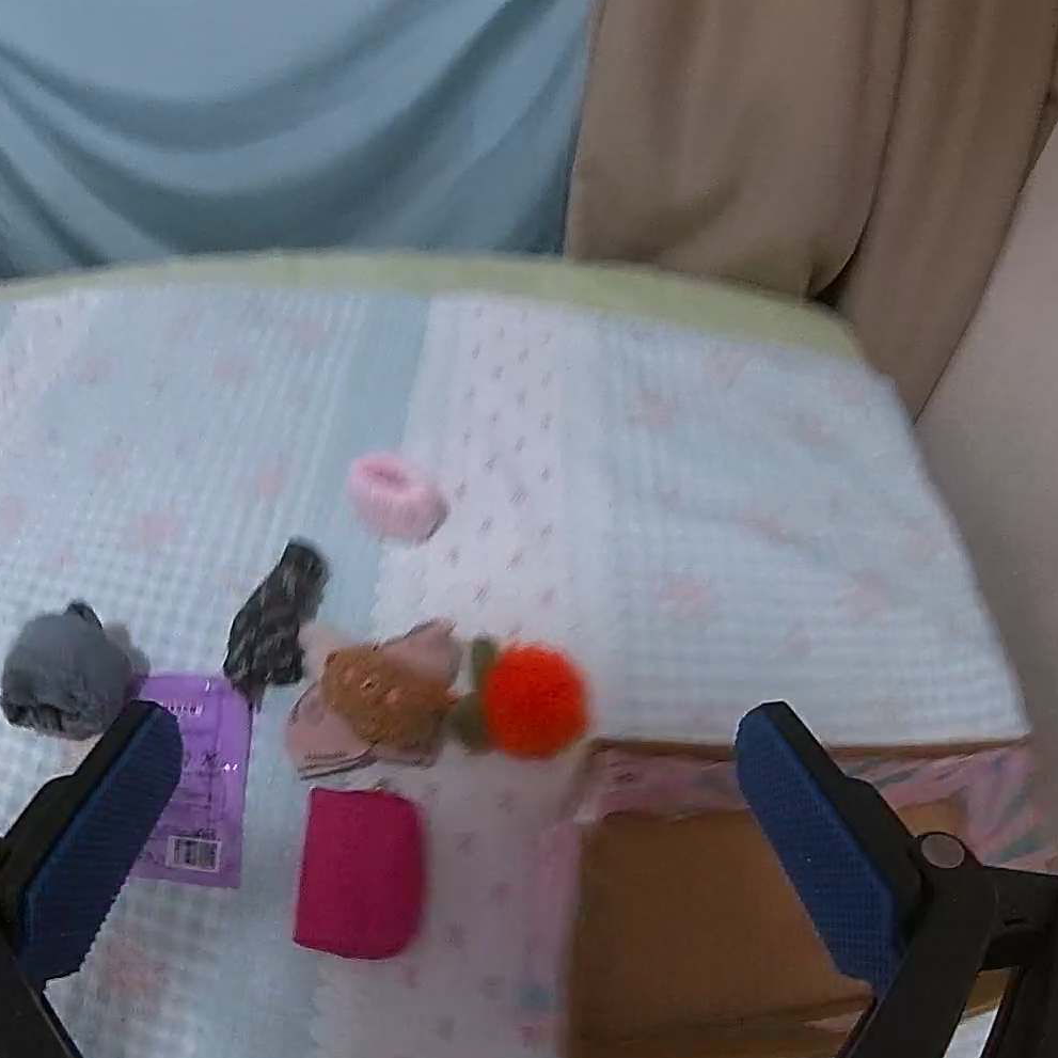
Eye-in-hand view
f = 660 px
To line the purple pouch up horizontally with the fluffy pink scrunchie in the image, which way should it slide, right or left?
Right
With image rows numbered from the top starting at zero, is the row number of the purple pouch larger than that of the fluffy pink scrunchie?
Yes
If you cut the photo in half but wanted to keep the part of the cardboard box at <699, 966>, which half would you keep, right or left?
Right
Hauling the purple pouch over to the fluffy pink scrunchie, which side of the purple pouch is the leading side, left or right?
Right
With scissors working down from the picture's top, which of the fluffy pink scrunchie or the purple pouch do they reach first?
The fluffy pink scrunchie
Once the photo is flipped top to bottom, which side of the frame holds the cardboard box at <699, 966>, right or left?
Right
